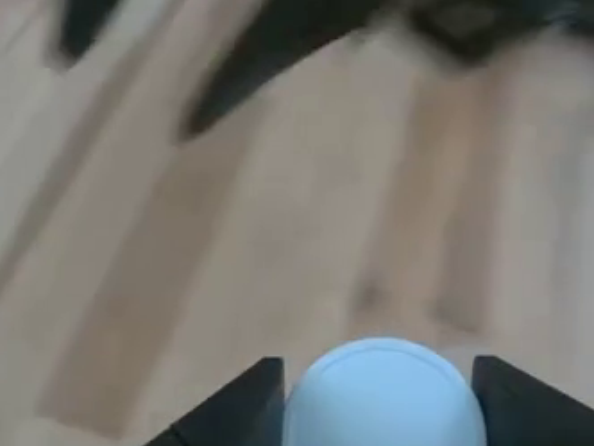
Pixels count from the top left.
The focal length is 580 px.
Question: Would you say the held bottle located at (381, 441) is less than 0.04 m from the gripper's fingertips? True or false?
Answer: true

